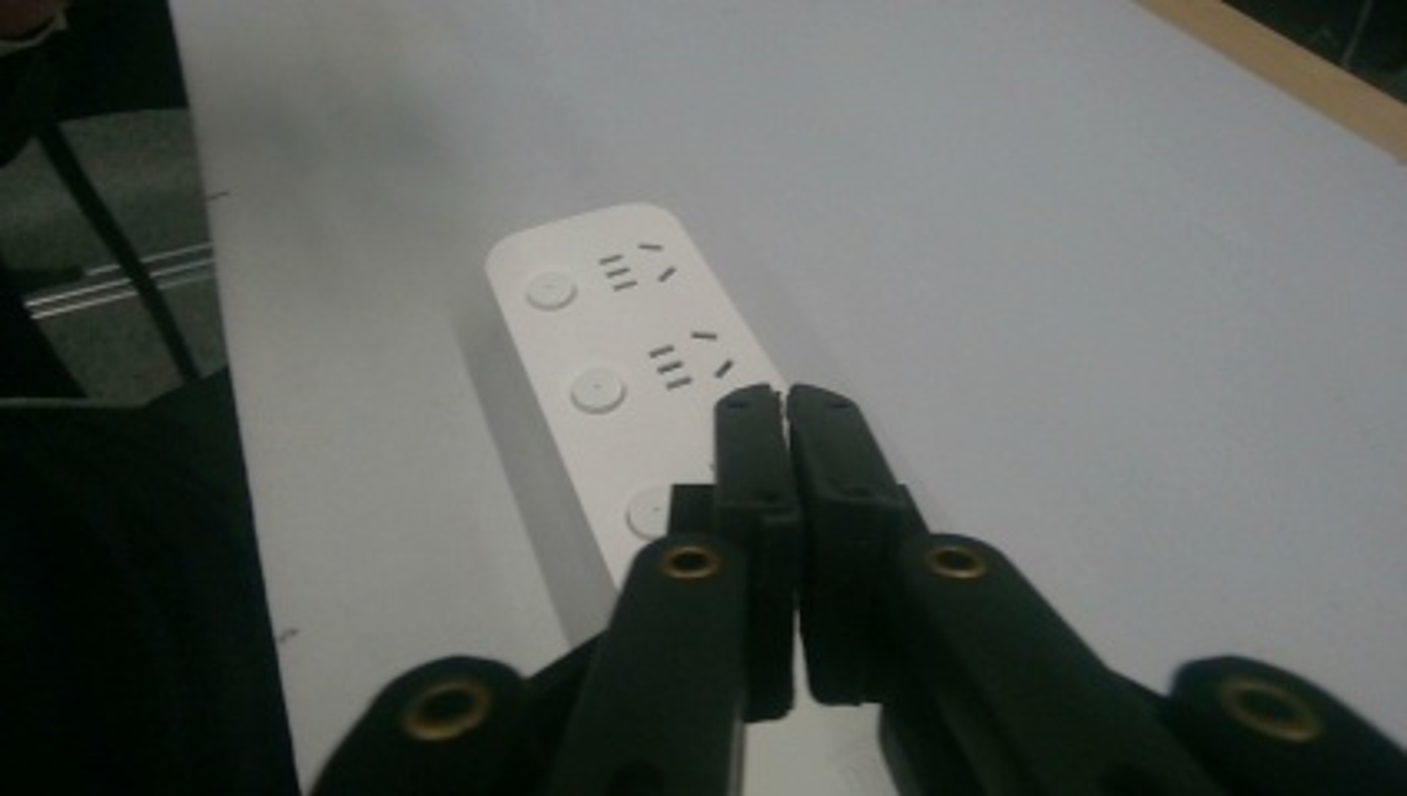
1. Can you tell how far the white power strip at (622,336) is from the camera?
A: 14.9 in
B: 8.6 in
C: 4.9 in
B
